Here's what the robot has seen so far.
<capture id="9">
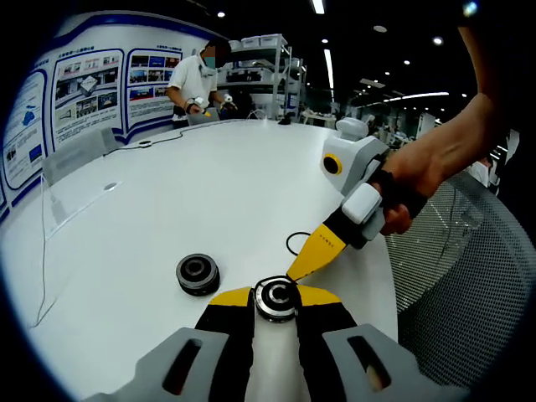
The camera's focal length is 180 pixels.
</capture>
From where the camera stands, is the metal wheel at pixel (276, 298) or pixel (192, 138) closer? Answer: the metal wheel at pixel (276, 298)
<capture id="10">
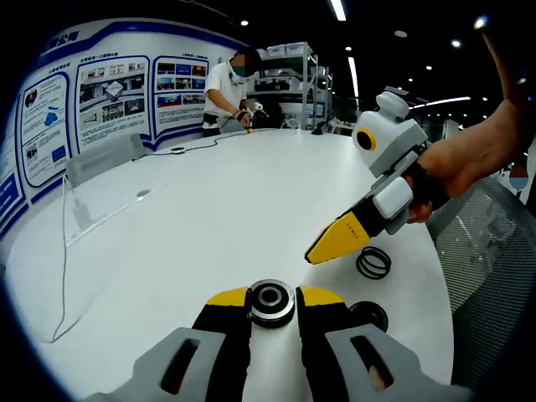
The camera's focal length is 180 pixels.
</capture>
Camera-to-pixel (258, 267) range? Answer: 18.7 cm
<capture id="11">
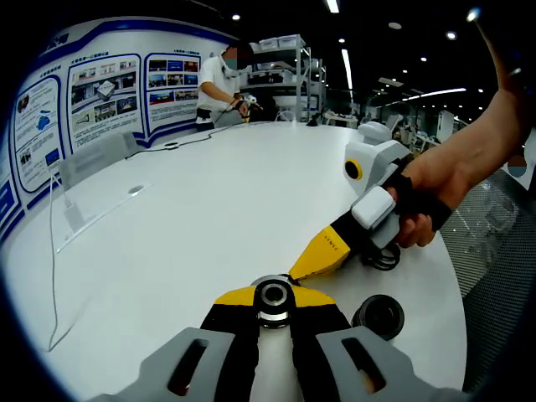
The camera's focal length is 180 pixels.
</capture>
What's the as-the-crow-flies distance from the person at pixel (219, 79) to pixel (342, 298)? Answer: 152.8 cm
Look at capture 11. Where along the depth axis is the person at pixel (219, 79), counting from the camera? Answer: 110.8 cm
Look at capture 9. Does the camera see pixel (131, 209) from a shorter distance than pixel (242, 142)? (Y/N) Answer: Y
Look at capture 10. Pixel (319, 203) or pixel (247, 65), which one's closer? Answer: pixel (319, 203)
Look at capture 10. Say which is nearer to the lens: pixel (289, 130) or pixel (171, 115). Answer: pixel (289, 130)
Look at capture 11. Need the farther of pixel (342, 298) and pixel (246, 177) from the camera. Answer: pixel (246, 177)
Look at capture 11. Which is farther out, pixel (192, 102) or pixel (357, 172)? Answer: pixel (192, 102)
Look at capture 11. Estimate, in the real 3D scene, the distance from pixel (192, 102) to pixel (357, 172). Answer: 270.6 cm
